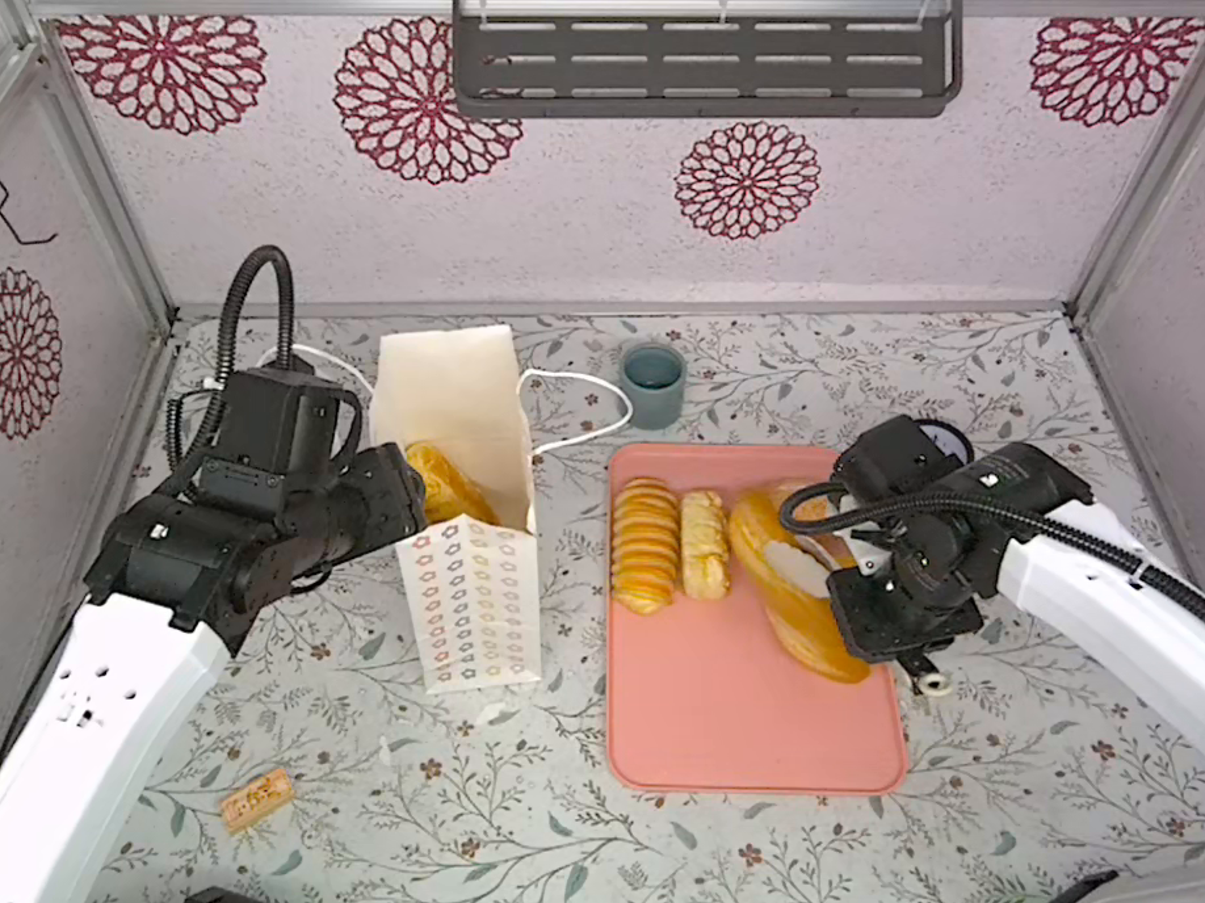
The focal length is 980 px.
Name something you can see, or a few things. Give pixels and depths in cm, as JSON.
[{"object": "small wooden block", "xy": [273, 792], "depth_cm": 84.6}]
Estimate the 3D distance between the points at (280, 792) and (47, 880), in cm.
46.2
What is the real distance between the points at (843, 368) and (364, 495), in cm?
70.9
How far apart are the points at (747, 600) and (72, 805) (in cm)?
66.0
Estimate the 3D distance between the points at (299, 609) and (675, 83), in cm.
63.9
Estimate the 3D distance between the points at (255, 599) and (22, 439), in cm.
62.9
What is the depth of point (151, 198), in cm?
114.7
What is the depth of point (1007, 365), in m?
1.188
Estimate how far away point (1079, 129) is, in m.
1.094
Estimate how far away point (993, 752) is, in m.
0.885
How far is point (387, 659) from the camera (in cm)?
94.6
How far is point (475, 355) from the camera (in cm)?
86.0
